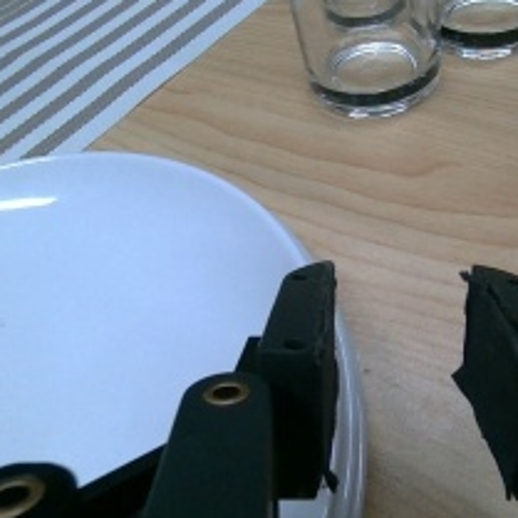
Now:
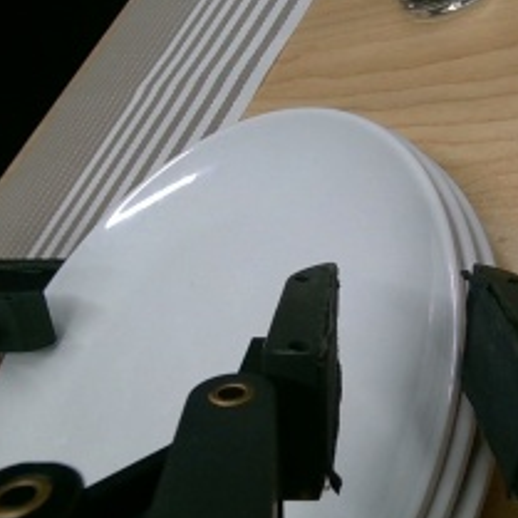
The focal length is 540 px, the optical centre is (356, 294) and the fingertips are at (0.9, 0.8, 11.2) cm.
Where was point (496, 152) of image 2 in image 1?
[376, 277]
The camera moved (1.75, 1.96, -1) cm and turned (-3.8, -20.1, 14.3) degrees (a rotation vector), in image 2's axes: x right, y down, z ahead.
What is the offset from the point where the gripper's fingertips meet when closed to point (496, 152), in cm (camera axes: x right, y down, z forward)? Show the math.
In image 1: (376, 277)
Lens distortion: small
With the camera's turn undone = (376, 277) rotated by (3.8, 20.1, -14.3) degrees = (565, 208)
Shift in x = 565 - 496 = 69 px
Pixels from centre = 565 - 356 = 209 px
Depth = (focal length × move right - pixels from centre × move ahead) / shift = (540 × 1.75 - 209 × (-1)) / 69 = (945 - (-209)) / 69 = 1154 / 69 = 16.7 cm
Right of the camera = (x - centre x) × depth / focal length = (496 - 356) × 16.7 / 540 = 4.3 cm
Down from the camera = (y - centre y) × depth / focal length = (152 - 294) × 16.7 / 540 = -4.4 cm
From the fingertips = (right, down, depth) - fingertips = (4.3, -4.4, 16.7) - (0.9, 0.8, 11.2) = (3.4, -5.2, 5.5) cm
Between the fingers? no
